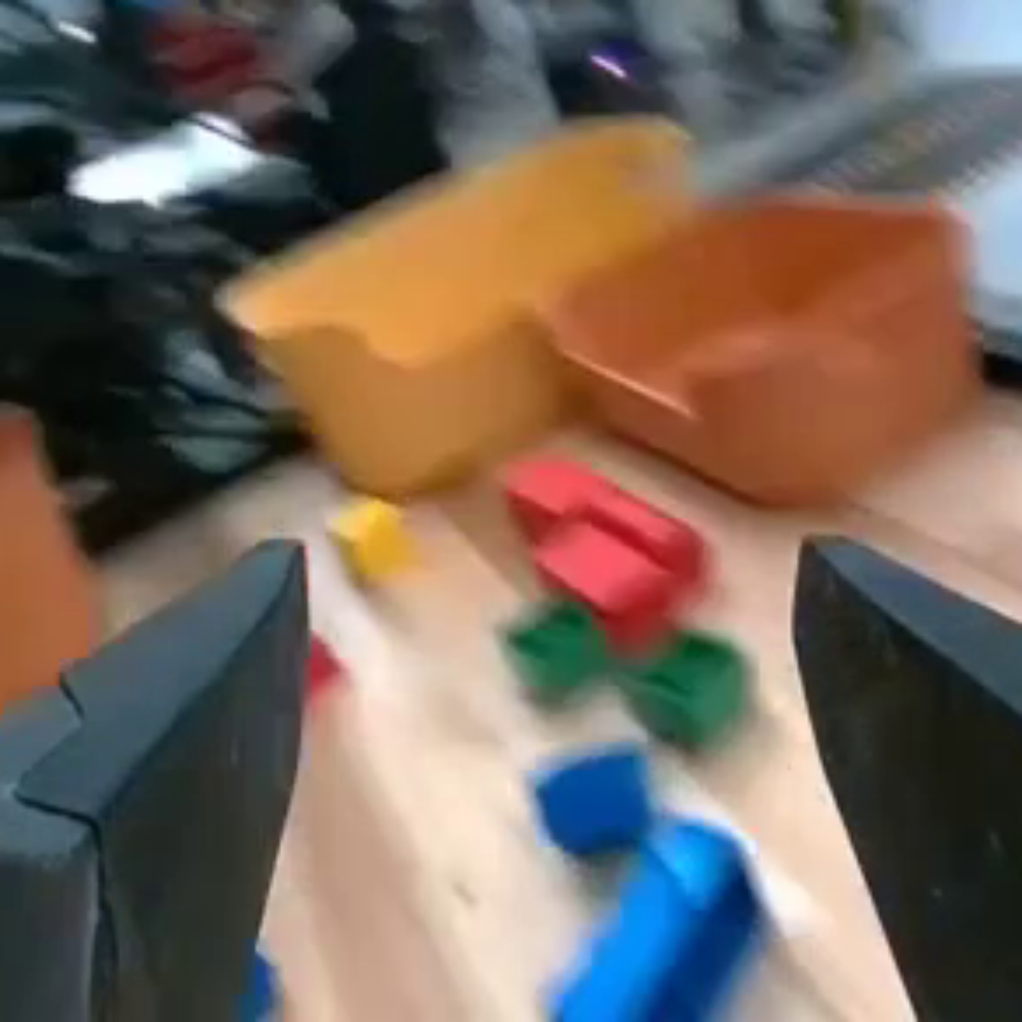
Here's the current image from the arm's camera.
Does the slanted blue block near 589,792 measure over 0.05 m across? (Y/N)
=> N.
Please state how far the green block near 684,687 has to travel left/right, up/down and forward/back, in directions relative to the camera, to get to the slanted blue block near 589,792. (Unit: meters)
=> Left 0.036 m, then down 0.021 m, then back 0.039 m.
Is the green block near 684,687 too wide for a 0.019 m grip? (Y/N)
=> Y.
